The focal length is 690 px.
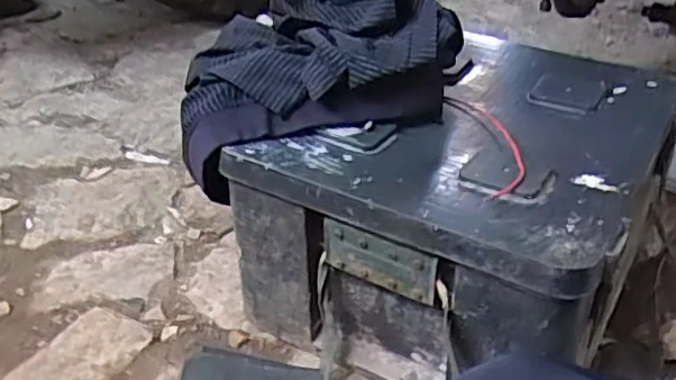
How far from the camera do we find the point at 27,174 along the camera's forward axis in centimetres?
106.0

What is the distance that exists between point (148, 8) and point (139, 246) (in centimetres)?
88.9

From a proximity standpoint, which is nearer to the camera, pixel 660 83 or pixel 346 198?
pixel 346 198

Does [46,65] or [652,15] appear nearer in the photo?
[652,15]

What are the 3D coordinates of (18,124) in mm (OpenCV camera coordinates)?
(-533, -110, 1190)

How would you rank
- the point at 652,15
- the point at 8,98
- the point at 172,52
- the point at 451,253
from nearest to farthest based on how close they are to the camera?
the point at 451,253 < the point at 652,15 < the point at 8,98 < the point at 172,52

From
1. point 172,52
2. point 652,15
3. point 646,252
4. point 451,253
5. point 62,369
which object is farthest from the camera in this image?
point 172,52

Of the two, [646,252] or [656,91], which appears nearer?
[656,91]

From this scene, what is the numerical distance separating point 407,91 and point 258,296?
0.26m

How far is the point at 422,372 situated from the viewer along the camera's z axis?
67.1cm

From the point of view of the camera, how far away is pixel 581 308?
0.52 meters

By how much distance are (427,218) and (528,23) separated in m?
1.23

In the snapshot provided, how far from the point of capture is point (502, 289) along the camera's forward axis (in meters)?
0.54

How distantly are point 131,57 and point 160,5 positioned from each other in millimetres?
271

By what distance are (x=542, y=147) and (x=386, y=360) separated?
10.13 inches

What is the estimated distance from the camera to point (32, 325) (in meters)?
0.79

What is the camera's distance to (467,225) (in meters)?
0.54

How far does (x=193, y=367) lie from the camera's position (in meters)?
0.46

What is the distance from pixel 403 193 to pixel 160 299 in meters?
0.38

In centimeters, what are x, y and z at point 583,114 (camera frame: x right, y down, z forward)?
(24.8, -7.7, 68.6)

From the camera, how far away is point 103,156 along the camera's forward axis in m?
1.09

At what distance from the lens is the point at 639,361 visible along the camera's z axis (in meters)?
0.72

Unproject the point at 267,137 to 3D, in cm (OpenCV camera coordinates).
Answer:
(-6.5, -4.8, 64.7)
